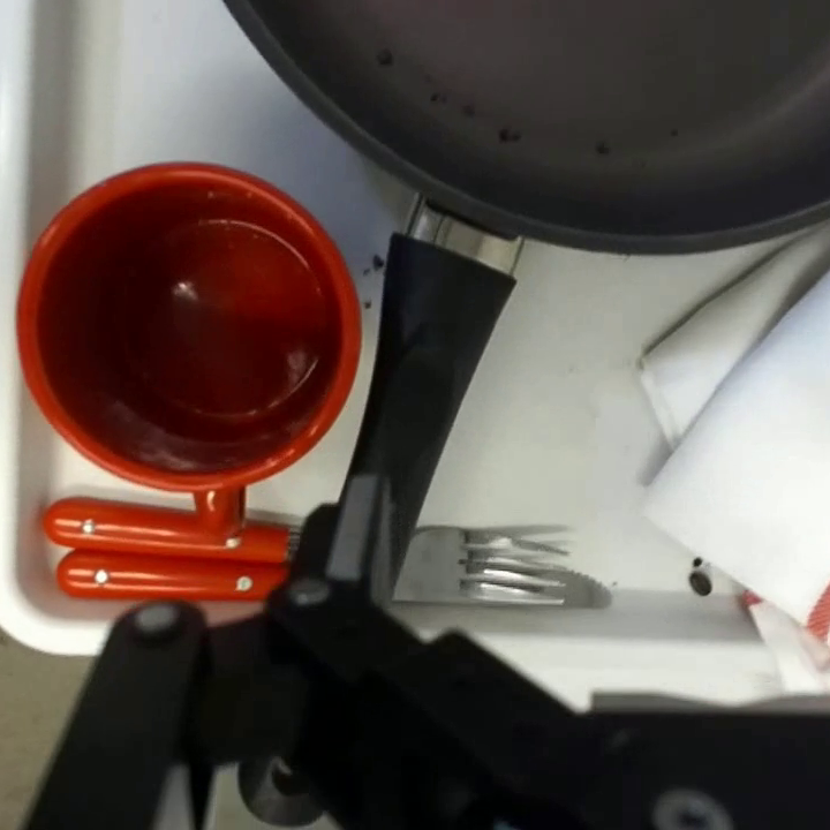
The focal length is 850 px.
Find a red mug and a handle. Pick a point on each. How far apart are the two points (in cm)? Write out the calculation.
Red mug: at (187, 303), depth ~ 31.0 cm
Handle: at (100, 574), depth ~ 30.6 cm
Difference across the image ~ 10.3 cm
Depth difference = 31.0 - 30.6 = 0.4 cm
Distance = sqrt(difference across the image**2 + depth difference**2) = sqrt(10.3**2 + 0.4**2) = 10.3 cm
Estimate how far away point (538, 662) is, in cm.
33.1
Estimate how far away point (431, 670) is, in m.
0.093
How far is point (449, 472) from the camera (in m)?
0.335
